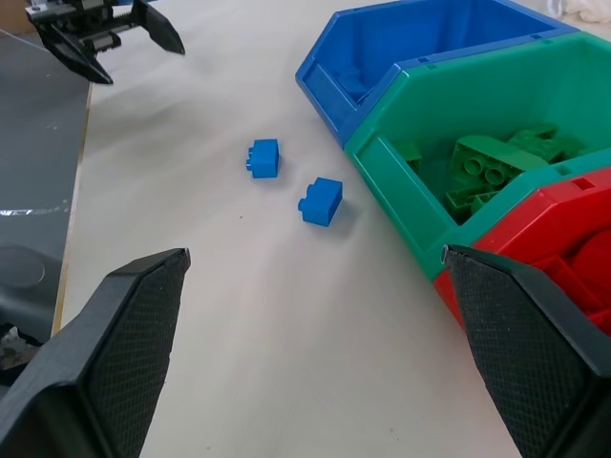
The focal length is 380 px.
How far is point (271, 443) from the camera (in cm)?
17.0
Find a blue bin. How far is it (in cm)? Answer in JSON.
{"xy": [368, 43], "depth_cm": 33.0}
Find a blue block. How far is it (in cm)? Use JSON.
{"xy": [323, 195], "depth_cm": 25.4}
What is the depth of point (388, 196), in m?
0.227
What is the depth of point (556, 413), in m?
0.061
